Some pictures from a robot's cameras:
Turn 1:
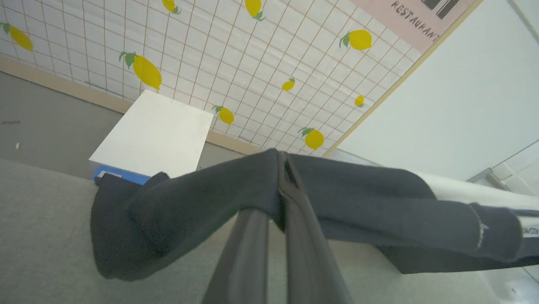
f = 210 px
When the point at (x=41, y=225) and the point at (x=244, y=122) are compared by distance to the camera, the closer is the point at (x=41, y=225).
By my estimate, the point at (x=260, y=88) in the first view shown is 0.647 m from the camera.
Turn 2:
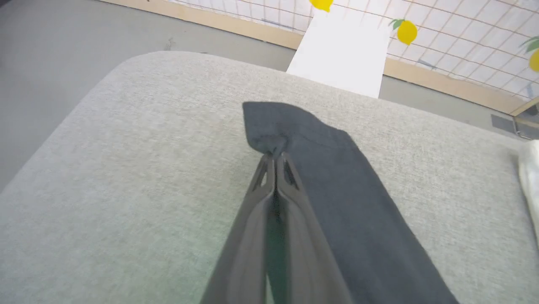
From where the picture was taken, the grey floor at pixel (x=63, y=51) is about 0.808 m away.
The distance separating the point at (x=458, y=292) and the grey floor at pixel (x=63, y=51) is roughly 1.273 m.
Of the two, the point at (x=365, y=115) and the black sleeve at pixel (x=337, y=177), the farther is the point at (x=365, y=115).
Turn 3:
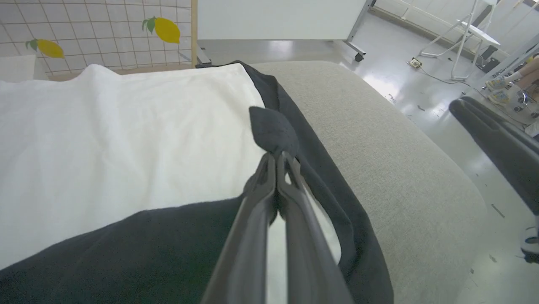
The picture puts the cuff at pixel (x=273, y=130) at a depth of 0.119 m.
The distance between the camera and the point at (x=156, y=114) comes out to 0.261 m.
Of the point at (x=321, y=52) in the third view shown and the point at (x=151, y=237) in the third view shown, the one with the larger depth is the point at (x=321, y=52) in the third view shown.
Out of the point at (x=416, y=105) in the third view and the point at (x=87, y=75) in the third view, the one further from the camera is the point at (x=416, y=105) in the third view.
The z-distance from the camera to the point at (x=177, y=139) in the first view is 0.582 m.
